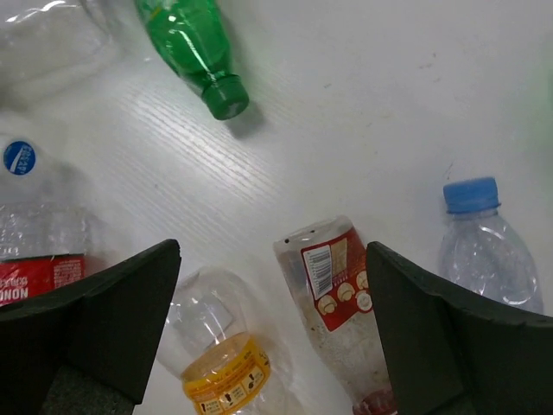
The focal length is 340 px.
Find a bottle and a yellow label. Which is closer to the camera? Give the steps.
Bottle: at (486, 258), depth ~ 24.3 cm
Yellow label: at (229, 388), depth ~ 20.7 cm
Compare the depths: 20.7 < 24.3
Answer: yellow label
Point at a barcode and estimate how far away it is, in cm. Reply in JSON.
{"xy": [317, 258], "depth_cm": 20.8}
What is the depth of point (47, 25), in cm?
29.2
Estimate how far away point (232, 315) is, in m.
0.261
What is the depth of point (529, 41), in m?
0.264
